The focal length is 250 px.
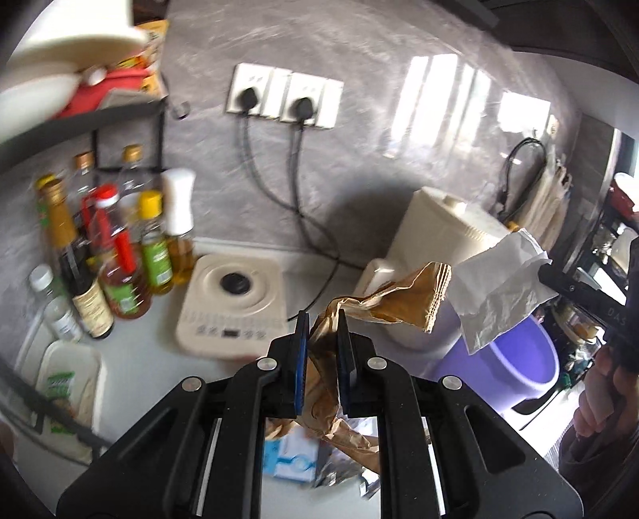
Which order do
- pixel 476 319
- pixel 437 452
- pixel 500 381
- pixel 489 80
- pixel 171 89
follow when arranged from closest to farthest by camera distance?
1. pixel 437 452
2. pixel 476 319
3. pixel 500 381
4. pixel 171 89
5. pixel 489 80

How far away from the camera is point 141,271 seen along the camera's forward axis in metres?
0.31

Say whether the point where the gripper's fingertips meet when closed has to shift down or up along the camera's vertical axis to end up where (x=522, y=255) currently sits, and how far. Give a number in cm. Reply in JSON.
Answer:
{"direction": "up", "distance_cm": 3.6}

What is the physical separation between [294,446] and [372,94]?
1.748ft

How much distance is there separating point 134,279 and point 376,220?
1.532ft

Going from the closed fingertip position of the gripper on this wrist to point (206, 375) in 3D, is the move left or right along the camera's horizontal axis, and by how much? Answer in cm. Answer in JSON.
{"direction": "left", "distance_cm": 15.7}

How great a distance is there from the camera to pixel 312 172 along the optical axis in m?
0.42

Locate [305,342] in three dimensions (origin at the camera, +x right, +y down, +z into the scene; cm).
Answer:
(-0.5, 3.5, 9.6)

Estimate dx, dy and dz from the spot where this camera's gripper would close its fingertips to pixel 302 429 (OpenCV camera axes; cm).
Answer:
(-2.0, 17.5, 11.3)

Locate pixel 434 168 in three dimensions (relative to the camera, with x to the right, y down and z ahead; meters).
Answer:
(0.243, -0.185, 0.452)

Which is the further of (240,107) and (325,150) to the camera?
(325,150)

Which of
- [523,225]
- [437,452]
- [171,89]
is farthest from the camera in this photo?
[523,225]

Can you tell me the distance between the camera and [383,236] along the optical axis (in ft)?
1.75

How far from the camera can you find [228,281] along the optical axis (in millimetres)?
410

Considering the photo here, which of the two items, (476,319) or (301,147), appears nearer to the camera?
(476,319)

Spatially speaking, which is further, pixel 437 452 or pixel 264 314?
pixel 264 314

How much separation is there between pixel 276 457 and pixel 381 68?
0.59 metres

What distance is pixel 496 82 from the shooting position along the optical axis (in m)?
0.34

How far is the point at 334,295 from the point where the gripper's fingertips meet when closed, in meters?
0.37

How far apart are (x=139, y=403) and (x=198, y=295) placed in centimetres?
20.5

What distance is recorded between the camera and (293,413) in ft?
0.22

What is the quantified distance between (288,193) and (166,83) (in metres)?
0.31

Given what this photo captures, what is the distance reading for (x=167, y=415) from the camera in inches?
1.99

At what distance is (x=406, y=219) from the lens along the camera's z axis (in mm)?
413

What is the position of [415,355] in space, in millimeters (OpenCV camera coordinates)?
(180, 185, 407)

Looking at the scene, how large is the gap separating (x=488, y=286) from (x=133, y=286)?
1.457ft

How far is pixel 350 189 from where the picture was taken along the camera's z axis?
455 mm
